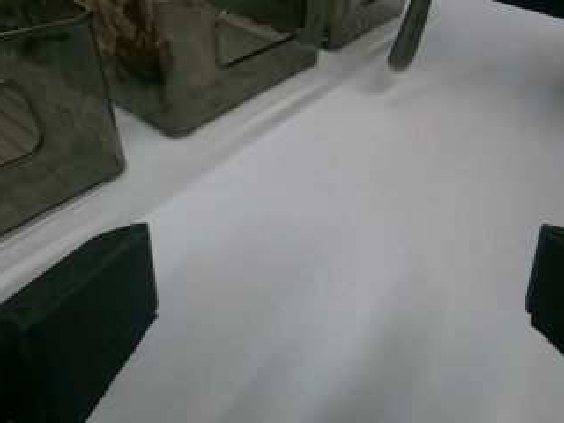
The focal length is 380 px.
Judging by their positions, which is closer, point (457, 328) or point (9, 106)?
point (457, 328)

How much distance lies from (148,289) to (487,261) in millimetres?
160

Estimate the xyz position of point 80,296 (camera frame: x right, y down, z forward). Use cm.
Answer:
(-3.2, 1.4, 6.3)

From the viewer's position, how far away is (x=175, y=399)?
12.9cm

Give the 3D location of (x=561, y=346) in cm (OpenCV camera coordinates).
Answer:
(5.7, 2.7, 7.3)

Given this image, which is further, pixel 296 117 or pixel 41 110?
pixel 296 117

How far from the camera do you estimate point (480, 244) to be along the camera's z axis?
186mm

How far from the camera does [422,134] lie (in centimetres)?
25.0

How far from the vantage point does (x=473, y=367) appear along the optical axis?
0.142m

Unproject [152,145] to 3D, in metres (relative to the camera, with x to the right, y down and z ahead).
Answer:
(-0.072, -0.037, 0.220)

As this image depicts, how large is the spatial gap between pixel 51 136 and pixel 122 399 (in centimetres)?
10.6

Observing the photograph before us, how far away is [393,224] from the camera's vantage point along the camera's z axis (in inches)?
7.53

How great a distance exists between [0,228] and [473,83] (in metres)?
0.330

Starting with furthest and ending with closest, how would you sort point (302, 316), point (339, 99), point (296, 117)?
point (339, 99) → point (296, 117) → point (302, 316)

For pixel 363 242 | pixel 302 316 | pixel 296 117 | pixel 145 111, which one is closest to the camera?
pixel 302 316

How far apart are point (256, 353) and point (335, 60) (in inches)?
9.96

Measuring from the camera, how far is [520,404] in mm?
133

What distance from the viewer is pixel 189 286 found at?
0.522ft

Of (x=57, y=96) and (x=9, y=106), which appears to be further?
(x=9, y=106)

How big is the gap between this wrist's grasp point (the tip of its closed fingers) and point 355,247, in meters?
0.070

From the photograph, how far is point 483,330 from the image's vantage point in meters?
0.153

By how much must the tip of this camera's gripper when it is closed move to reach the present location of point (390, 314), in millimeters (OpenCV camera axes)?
(28, 35, 43)

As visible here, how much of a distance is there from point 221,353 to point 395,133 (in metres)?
0.178

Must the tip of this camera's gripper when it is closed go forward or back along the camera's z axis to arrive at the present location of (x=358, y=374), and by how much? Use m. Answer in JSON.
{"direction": "forward", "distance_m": 0.025}

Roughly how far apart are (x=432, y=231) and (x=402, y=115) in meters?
0.108

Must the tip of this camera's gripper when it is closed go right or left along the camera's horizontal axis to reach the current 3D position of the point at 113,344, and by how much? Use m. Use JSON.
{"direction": "left", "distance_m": 0.048}

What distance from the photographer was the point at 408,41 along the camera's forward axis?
10.37 inches
